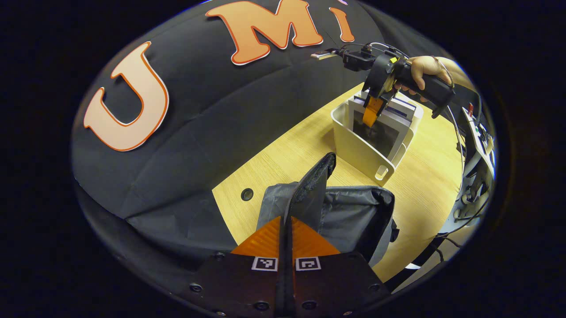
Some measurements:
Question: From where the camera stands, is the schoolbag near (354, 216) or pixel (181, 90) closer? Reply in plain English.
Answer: Depth-wise, of the schoolbag near (354, 216) and pixel (181, 90), the nearer is pixel (181, 90).

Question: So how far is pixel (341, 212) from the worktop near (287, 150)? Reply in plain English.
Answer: The vector from pixel (341, 212) to the worktop near (287, 150) has a length of 35.3 cm.

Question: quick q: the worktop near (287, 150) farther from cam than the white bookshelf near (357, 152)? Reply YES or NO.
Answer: YES.

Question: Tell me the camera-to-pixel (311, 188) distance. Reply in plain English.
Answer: Pixel (311, 188) appears at a camera distance of 17.2 cm.

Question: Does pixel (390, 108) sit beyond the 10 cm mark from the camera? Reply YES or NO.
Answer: YES.

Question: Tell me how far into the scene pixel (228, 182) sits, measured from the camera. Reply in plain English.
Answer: The distance from the camera to pixel (228, 182) is 60.2 cm.

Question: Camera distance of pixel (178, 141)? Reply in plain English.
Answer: Pixel (178, 141) sits 34.5 cm from the camera.

